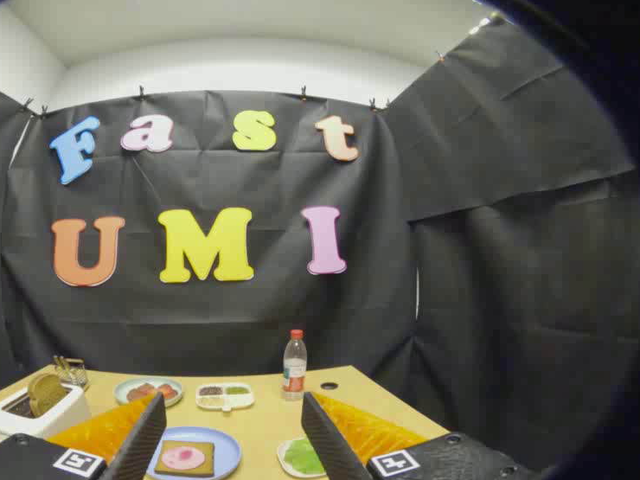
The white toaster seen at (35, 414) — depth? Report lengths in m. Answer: 0.152
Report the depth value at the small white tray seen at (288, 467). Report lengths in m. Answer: 0.327
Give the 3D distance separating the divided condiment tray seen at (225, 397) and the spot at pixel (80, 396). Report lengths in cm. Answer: 41.1
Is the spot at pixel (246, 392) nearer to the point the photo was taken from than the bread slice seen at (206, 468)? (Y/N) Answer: N
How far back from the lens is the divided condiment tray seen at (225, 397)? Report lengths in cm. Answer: 59.5
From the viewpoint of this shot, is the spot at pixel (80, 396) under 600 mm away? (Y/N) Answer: Y
